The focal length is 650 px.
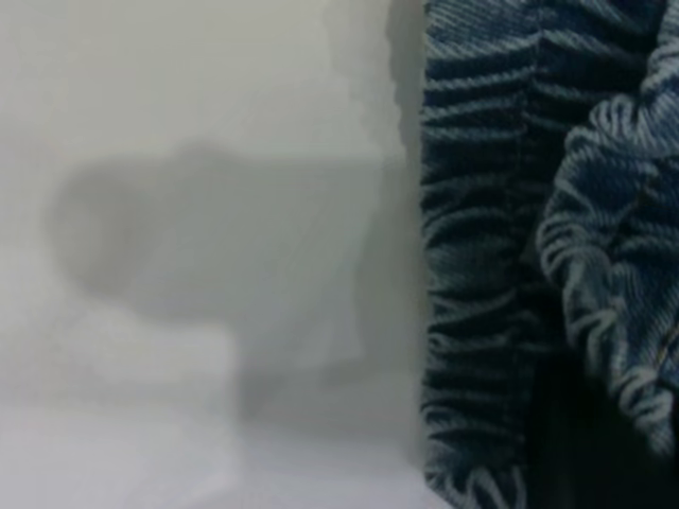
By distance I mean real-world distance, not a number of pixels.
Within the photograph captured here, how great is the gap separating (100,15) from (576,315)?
0.326 ft

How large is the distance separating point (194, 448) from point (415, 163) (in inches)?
2.74

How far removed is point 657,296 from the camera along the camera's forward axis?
120 mm

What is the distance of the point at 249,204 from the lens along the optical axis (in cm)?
12.4

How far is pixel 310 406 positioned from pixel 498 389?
0.117ft

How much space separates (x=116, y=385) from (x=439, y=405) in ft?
0.195

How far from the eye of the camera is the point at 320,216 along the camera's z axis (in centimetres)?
12.7

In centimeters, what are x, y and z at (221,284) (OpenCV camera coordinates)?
(-2.4, 0.4, 12.3)

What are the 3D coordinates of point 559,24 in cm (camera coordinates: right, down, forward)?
(3.8, -4.2, 11.6)

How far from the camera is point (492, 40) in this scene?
11.7 cm

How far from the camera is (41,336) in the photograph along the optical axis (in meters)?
0.115

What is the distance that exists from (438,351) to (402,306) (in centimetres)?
1.3

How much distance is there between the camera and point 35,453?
0.115 m

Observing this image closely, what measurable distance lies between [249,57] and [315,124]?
1.7cm

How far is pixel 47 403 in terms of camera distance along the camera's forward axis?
115mm

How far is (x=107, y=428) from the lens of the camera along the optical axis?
0.118 metres

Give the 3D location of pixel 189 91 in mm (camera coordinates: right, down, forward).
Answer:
(-29, -32, 122)

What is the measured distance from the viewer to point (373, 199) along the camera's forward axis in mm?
130
